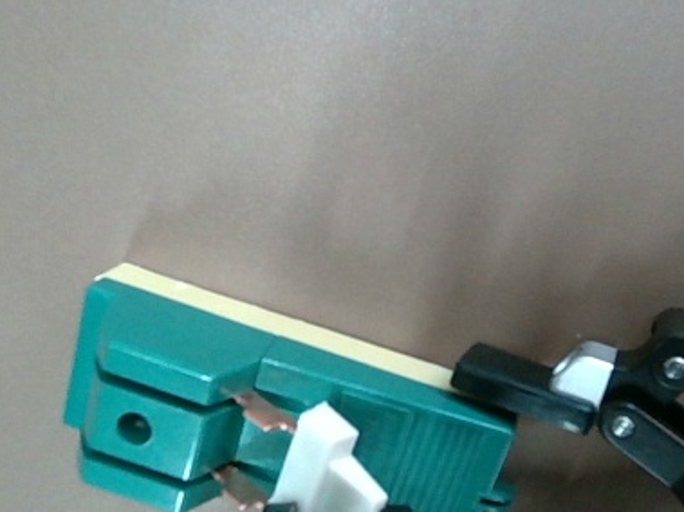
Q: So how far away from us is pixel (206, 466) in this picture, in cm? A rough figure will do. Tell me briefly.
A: From the viewpoint of this photo, pixel (206, 466) is 17 cm away.
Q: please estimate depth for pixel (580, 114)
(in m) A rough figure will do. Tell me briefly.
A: The distance from the camera to pixel (580, 114) is 0.18 m.
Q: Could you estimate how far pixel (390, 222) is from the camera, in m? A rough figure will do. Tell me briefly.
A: Pixel (390, 222) is at a depth of 0.20 m.
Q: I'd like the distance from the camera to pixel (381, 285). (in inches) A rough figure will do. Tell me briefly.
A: Pixel (381, 285) is at a depth of 8 in.
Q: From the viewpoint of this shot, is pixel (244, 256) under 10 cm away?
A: no
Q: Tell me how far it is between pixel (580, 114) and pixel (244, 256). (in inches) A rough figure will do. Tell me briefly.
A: The distance separating pixel (580, 114) and pixel (244, 256) is roughly 4 in.
